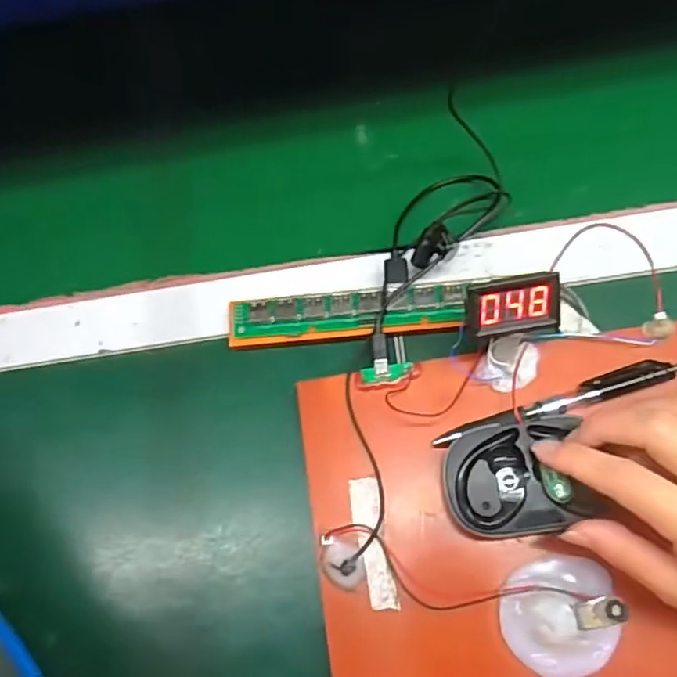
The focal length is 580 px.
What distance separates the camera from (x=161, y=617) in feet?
1.09

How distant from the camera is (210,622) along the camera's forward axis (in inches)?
12.91

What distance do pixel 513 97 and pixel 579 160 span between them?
0.09 meters

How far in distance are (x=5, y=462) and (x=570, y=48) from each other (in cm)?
53.9

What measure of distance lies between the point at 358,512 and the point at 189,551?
4.33 inches

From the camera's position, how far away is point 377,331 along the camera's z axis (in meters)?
0.36

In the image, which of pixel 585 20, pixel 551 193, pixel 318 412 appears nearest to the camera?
pixel 318 412

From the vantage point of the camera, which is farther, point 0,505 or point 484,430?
point 0,505

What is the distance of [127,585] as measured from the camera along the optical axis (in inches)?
13.40

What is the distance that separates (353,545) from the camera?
0.32 metres

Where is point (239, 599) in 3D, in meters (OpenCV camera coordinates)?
(-0.059, 0.158, 0.331)

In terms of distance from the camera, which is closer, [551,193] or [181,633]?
[181,633]

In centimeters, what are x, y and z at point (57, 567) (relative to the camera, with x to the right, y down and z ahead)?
(-17.5, 14.5, 35.2)

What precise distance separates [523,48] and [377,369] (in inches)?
13.23

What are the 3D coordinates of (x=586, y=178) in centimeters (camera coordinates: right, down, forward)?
(23.5, -14.4, 57.2)

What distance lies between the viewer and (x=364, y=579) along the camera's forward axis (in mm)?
312

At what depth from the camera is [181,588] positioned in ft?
1.10

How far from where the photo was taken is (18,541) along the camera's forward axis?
359mm

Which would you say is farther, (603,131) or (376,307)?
(603,131)

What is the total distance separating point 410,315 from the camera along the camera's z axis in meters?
0.36

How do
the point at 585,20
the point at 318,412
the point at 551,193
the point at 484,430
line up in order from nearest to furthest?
the point at 484,430 → the point at 318,412 → the point at 585,20 → the point at 551,193

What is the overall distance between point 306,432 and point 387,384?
0.185 feet

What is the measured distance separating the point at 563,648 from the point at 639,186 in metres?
0.45
